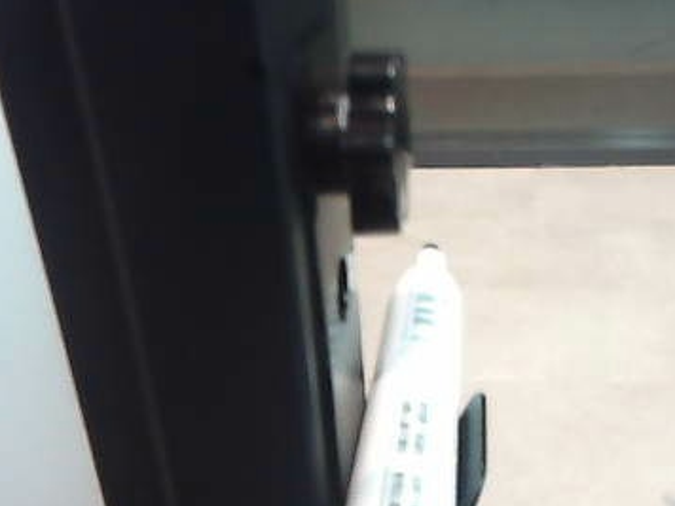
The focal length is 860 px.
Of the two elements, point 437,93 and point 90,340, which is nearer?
point 90,340

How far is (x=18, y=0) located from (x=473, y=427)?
8.3cm

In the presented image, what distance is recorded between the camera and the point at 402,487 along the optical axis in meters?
0.11

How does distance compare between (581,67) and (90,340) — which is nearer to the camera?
(90,340)

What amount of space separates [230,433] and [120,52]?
0.161 ft

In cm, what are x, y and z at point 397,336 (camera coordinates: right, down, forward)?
(1.0, 1.4, 14.8)

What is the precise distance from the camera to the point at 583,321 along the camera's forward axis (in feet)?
5.22

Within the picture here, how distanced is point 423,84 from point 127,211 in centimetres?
198.0

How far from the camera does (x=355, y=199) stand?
101 mm

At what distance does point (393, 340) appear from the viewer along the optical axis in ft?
0.48

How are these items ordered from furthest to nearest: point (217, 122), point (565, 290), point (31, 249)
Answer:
1. point (565, 290)
2. point (31, 249)
3. point (217, 122)

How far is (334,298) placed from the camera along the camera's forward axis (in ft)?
0.37

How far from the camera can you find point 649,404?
137.2 centimetres

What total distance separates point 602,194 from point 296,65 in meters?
2.05

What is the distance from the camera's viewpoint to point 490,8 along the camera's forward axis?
1.93 meters

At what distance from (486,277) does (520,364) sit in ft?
0.97

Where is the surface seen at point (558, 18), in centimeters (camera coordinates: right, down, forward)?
(50.4, -53.8, 191.8)

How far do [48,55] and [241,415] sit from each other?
4.7cm

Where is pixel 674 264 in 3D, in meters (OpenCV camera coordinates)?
(0.698, 0.025, 1.740)

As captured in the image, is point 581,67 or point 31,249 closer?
point 31,249

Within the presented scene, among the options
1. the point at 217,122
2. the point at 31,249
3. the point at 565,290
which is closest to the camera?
the point at 217,122

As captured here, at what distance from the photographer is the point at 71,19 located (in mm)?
86

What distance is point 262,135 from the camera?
8.8cm
